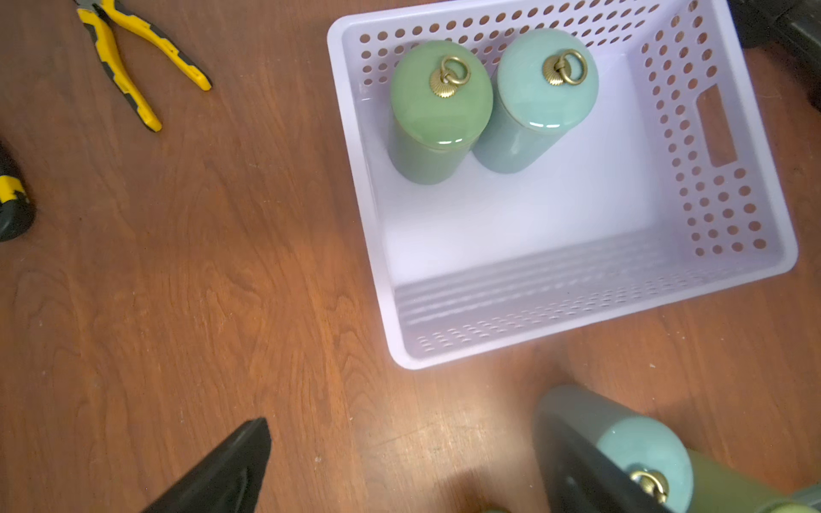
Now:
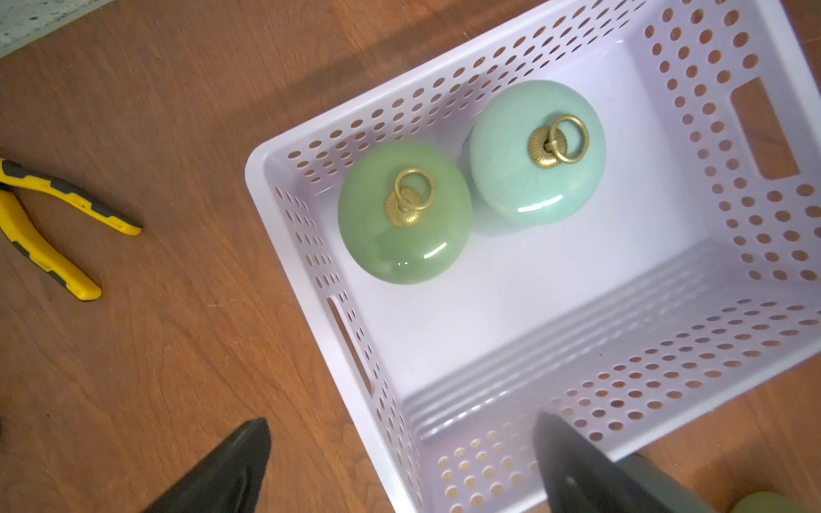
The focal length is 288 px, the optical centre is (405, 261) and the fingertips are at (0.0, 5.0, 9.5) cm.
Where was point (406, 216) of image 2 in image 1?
[444, 88]
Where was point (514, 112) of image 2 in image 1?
[536, 42]
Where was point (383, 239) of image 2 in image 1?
[423, 102]
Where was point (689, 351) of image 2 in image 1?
[639, 300]
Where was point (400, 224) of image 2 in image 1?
[438, 93]
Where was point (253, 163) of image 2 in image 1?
[336, 27]
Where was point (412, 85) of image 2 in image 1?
[465, 11]
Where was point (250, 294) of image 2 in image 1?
[287, 165]
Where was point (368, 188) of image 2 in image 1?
[420, 64]
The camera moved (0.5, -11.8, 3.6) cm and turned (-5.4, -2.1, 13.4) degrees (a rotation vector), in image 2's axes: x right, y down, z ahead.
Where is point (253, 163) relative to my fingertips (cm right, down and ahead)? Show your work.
In image 1: (336, 27)
Lens distortion: small, but non-square pixels can throw off triangulation
Estimated depth ~ 17.3 cm
Right of the camera ~ -9.1 cm
Down from the camera ~ -5.6 cm
From the fingertips = (right, down, depth) - fingertips = (-9.1, -5.6, 17.3) - (0.0, 5.0, 9.5) = (-9.1, -10.6, 7.8) cm
Would closing now pinch that exact spot? no
